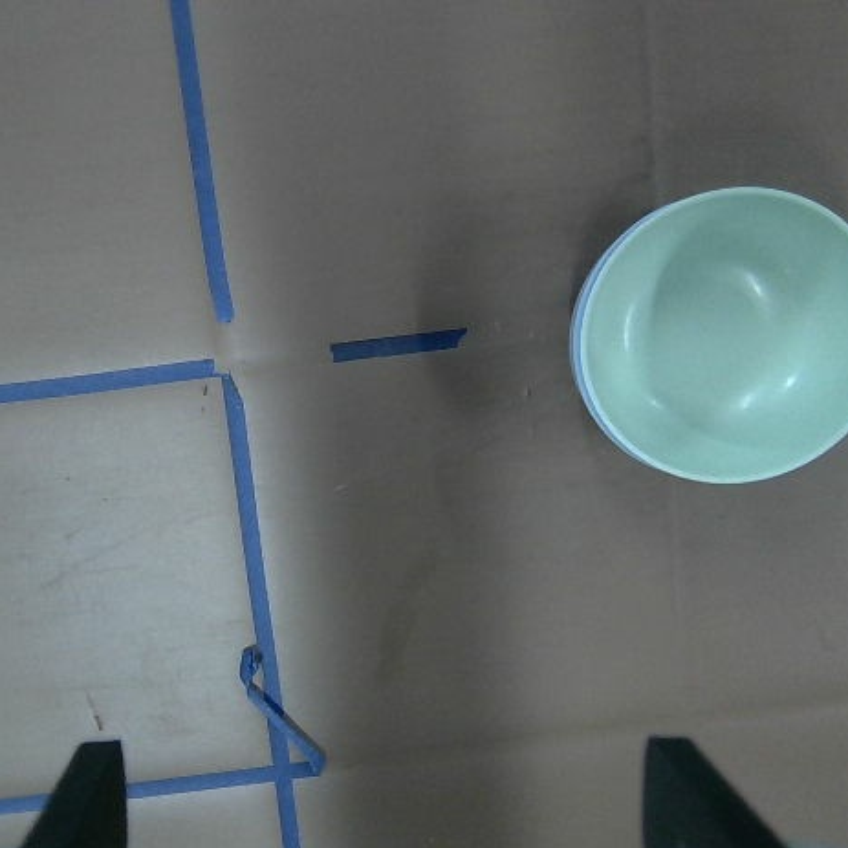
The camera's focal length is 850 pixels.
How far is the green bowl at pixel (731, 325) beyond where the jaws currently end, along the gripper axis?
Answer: Looks like 29.9 centimetres.
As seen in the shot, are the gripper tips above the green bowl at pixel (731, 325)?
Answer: No.
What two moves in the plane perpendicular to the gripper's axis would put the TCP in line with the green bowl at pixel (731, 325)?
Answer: The in-plane displacement from the gripper axis to the green bowl at pixel (731, 325) amounts to 20.4 centimetres right and 8.9 centimetres up.
